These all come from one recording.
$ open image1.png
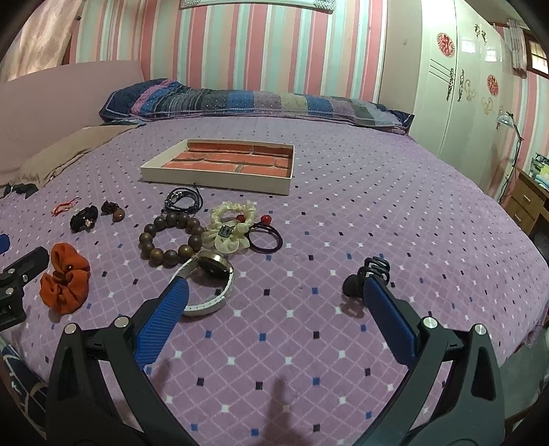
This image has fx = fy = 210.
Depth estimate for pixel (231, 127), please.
87.8 cm.
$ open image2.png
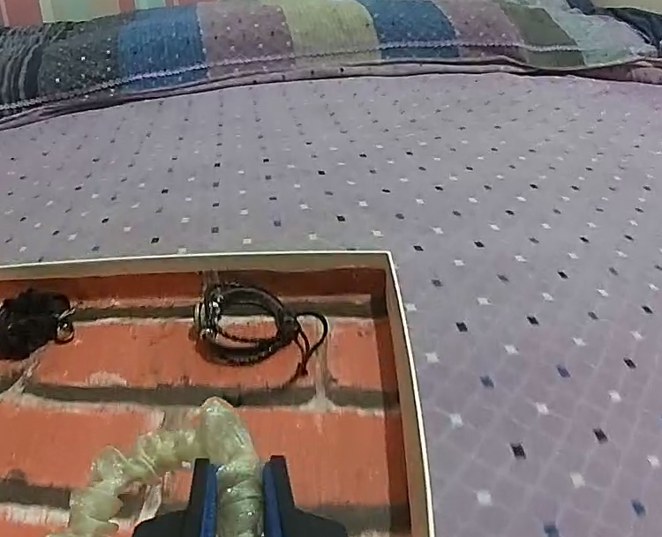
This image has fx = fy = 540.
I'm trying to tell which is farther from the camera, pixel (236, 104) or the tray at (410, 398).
Pixel (236, 104).
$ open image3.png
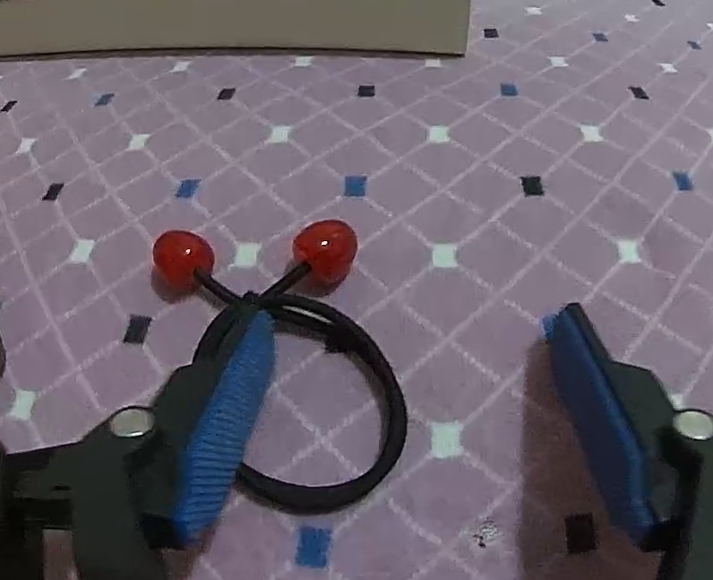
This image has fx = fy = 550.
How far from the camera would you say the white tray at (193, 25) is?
21.0 cm.
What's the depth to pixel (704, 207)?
15.1 cm.
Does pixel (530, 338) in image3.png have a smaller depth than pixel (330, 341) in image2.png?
Yes.
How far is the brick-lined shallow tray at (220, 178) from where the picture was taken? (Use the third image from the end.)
40.0 cm.
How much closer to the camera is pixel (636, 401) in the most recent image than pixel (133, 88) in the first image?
105.3 cm.
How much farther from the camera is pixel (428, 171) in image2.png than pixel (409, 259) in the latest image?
42.3 cm.
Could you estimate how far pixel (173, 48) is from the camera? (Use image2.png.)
94.6 cm.
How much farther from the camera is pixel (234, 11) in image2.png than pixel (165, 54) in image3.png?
78.8 cm.
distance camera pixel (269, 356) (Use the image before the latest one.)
32.1 cm.
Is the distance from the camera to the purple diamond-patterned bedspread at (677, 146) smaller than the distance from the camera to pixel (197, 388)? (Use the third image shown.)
No.
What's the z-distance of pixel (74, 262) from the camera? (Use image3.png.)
15.3 cm.
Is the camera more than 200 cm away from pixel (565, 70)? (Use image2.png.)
No.
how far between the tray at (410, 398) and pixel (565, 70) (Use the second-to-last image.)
109.5 cm.
